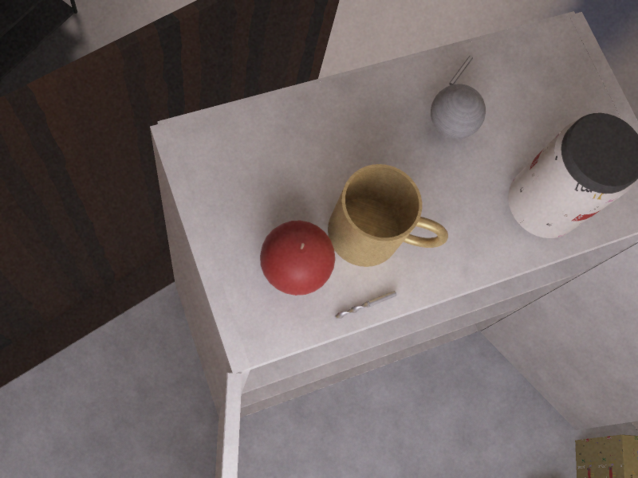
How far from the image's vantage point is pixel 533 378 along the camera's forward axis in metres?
1.402

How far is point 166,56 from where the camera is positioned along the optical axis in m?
1.322

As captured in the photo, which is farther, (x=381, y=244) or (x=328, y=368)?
(x=328, y=368)

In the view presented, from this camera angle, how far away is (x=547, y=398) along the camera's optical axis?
1.418m

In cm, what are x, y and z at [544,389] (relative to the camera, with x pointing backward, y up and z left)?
(-140.2, -27.5, -41.1)

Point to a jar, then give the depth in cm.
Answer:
(576, 175), 68.0 cm

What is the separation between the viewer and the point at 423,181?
2.644ft

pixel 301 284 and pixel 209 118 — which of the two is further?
pixel 209 118

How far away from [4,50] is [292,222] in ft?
6.672

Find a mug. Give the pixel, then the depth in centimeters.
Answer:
[379, 215], 78.3 centimeters

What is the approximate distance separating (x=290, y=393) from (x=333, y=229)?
2.198 ft

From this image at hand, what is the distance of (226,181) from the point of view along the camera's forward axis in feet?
2.545

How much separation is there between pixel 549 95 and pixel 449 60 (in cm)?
11.9

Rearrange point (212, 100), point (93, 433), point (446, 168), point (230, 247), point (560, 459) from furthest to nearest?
point (212, 100), point (560, 459), point (93, 433), point (446, 168), point (230, 247)

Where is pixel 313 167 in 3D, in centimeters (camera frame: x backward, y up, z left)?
(-79.3, 7.4, 0.5)

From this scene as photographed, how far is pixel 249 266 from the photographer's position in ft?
2.467

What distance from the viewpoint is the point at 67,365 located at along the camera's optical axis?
4.360 ft

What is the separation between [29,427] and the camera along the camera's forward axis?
4.233ft

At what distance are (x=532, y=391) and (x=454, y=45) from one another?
794 millimetres
